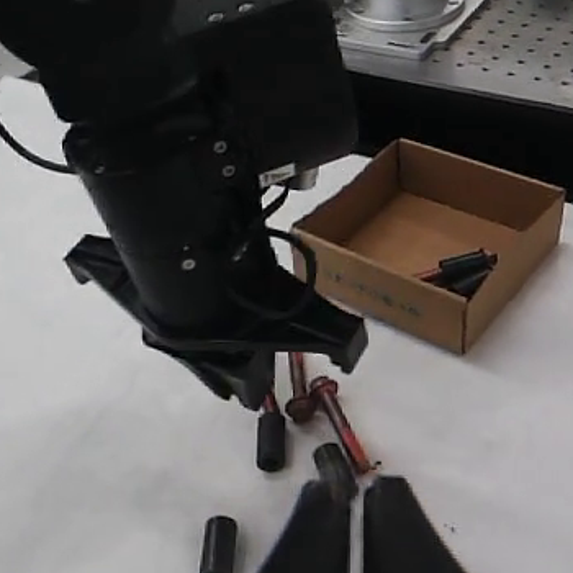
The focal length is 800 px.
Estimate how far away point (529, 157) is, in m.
0.711
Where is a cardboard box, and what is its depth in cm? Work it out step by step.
Location: (514, 269)
Opposite edges: (331, 197), (528, 280)
Size in the image = √((528 − 331)² + (280 − 197)²) = 214 px
Physical size ≈ 16.0 cm
Distance from the camera = focal length × physical size ÷ size in the image = 800 × 16.0 ÷ 214 = 59.8 cm
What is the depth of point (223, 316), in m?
0.357
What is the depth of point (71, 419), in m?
0.529
